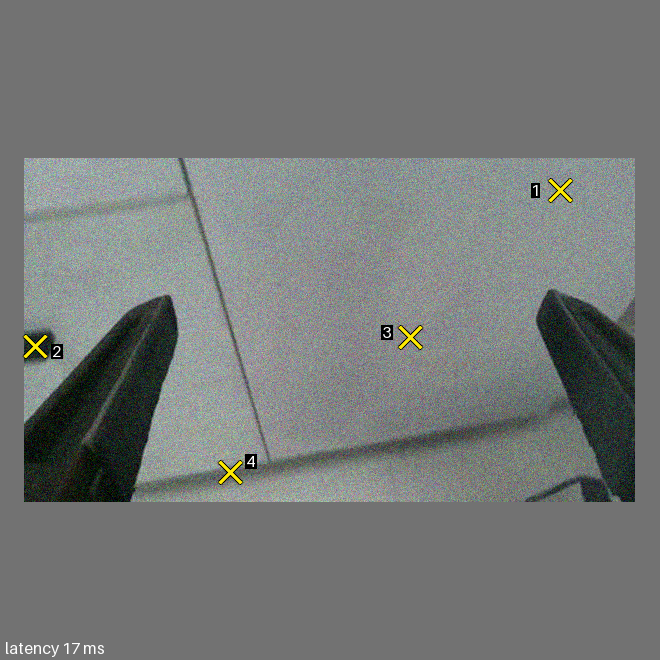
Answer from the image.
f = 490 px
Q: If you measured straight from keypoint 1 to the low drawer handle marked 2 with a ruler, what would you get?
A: 37.9 centimetres
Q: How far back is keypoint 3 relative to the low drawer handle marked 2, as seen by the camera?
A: 10.6 centimetres
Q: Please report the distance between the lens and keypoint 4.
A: 73.3 centimetres
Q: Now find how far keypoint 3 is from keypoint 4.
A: 41.3 centimetres
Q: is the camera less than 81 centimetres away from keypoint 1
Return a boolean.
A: True
